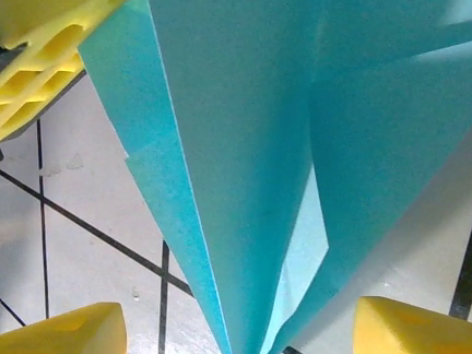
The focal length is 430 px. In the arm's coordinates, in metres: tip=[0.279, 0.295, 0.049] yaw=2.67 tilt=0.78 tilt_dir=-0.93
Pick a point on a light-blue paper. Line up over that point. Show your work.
Light-blue paper: pixel (340, 35)
Where the gripper would land: (309, 279)
Gap right in the picture ≈ 0.006 m
Gap up in the picture ≈ 0.063 m
Picture right, in the arm's axes = (cos(yaw), sin(yaw)) = (cos(2.67), sin(2.67)) = (-0.891, 0.454)
Picture up, in the arm's axes = (-sin(yaw), cos(yaw)) = (-0.454, -0.891)
Move = gap right * picture right + gap up * picture up = 0.006 * (-0.891, 0.454) + 0.063 * (-0.454, -0.891) = (-0.034, -0.053) m
Target = tip + move = (0.279, 0.295) + (-0.034, -0.053) = (0.245, 0.242) m
Length of the move = sqrt((-0.034)^2 + (-0.053)^2) = 0.063 m
Lined up before the move (within 0.02 m)? 0.063 >= 0.02, so no
